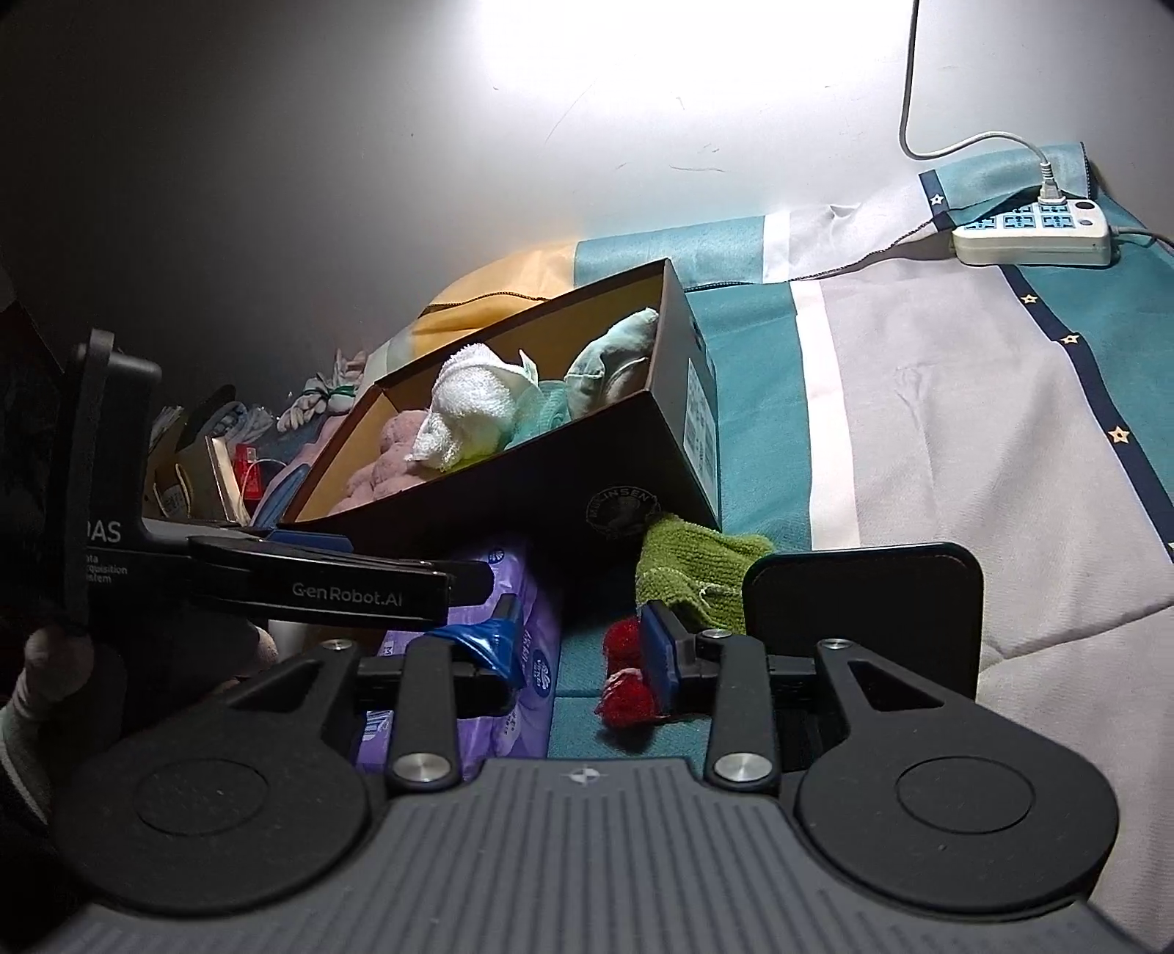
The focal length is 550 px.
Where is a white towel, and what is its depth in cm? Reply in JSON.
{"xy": [478, 392], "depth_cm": 37.9}
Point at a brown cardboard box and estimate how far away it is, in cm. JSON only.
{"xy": [580, 488], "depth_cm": 29.9}
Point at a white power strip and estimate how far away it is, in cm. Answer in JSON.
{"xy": [984, 240], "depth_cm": 36.3}
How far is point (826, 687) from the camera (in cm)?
7.5
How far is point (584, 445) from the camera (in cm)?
28.0
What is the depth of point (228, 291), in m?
0.912
